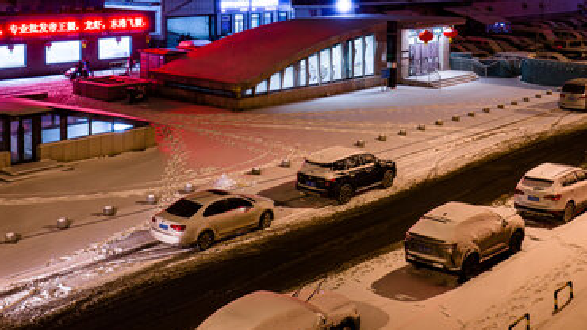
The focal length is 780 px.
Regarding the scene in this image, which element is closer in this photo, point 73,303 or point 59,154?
point 73,303

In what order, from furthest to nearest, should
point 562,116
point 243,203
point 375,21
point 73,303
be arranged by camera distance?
point 375,21, point 562,116, point 243,203, point 73,303

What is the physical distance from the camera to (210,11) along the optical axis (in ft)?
251

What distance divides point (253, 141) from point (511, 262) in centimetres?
1781

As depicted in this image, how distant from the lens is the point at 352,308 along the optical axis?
15.5 metres

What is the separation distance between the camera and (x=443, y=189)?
2756 cm

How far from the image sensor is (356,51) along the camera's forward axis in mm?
50695

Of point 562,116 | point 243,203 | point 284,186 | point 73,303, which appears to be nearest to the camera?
point 73,303

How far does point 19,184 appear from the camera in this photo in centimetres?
2842

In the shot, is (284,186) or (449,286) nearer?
(449,286)

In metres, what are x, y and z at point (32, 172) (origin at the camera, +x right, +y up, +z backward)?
(-9.73, -0.27, -29.41)

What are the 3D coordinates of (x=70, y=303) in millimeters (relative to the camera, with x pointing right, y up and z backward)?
(-5086, -3174, -17907)

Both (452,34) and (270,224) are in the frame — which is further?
(452,34)

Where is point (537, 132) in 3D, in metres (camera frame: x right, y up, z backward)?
(11.95, 1.60, -37.72)

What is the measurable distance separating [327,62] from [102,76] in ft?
51.2

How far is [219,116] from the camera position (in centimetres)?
4248

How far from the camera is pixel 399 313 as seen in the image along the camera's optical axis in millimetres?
17029

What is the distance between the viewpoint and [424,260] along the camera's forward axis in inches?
743

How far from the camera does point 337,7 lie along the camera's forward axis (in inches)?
2771

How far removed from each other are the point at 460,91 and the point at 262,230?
31342mm

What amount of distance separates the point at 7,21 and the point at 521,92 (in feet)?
116

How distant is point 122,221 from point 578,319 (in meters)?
13.8

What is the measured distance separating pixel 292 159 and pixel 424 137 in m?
7.48
